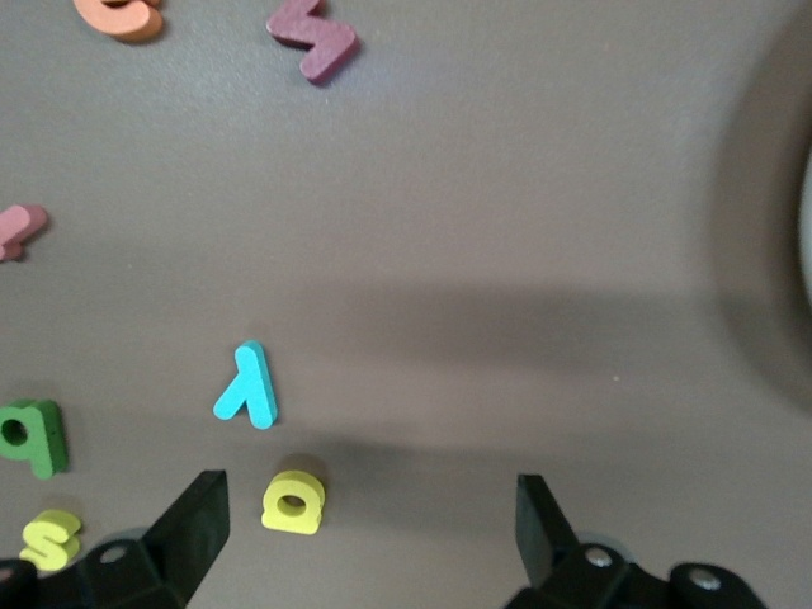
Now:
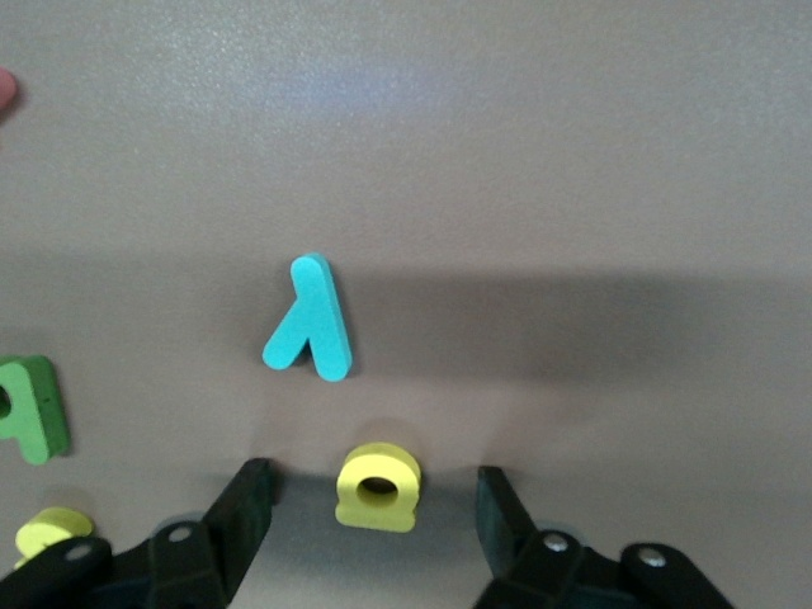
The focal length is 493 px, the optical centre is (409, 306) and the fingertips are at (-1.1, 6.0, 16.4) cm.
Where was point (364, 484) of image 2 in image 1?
[283, 499]
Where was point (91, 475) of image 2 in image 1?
[83, 488]
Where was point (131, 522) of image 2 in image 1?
[110, 523]
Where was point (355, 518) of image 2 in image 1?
[276, 523]
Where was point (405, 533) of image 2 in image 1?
[311, 534]
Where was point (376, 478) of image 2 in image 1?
[291, 496]
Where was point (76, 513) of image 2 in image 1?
[70, 515]
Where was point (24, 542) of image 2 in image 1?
[29, 535]
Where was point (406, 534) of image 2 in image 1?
[313, 535]
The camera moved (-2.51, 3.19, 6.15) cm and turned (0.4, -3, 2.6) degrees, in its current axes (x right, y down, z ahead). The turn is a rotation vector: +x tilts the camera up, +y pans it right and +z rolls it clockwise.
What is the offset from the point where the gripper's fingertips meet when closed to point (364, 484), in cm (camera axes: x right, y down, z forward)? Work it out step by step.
Same point in image 1: (283, 499)
Lens distortion: small
Corrected for the turn = (283, 499) rotated by (-0.4, 3, -2.6) degrees = (319, 506)
Shift in x = 319 - 364 = -45 px
Pixels from centre = 319 - 409 = -90 px
Depth = (focal length * move right - pixels from centre * move ahead) / shift = (493 * (-2.51) - (-90) * 6.15) / (-45) = (-1237.43 - (-553.5)) / (-45) = -683.93 / (-45) = 15.2 cm
Right of the camera = (x - centre x) * depth / focal length = (364 - 409) * 15.2 / 493 = -1.4 cm
Down from the camera = (y - centre y) * depth / focal length = (484 - 306) * 15.2 / 493 = 5.5 cm
From the fingertips = (right, down, depth) - fingertips = (-1.4, 5.5, 15.2) - (-1.1, 6.0, 16.4) = (-0.3, -0.5, -1.2) cm
Would closing now pinch that exact spot? yes
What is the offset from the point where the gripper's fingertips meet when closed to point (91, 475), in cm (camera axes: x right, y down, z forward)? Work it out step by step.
Same point in image 1: (83, 488)
Lens distortion: small, but there's too little parallax to triangulate reliably
Estimated depth ≈ 15.6 cm
Right of the camera = (x - centre x) * depth / focal length = (91 - 409) * 15.6 / 493 = -10.1 cm
Down from the camera = (y - centre y) * depth / focal length = (475 - 306) * 15.6 / 493 = 5.3 cm
From the fingertips = (right, down, depth) - fingertips = (-10.1, 5.3, 15.6) - (-1.1, 6.0, 16.4) = (-9.0, -0.7, -0.8) cm
Would closing now pinch that exact spot? no
